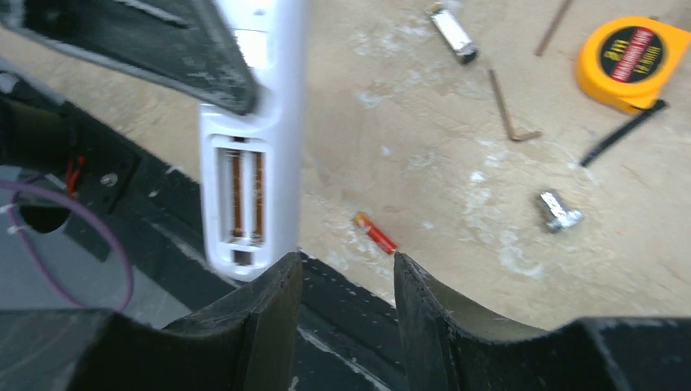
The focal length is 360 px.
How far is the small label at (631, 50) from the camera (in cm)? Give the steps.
Physical span ≈ 3.9 cm
Endpoints: (631, 26), (631, 82)
Span in the image = 82 − 26 = 56 px
Depth = focal length × physical span ÷ span in the image = 360 × 3.9 ÷ 56 = 25.1 cm
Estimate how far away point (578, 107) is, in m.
0.26
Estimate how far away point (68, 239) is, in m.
0.38
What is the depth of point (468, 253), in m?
0.28
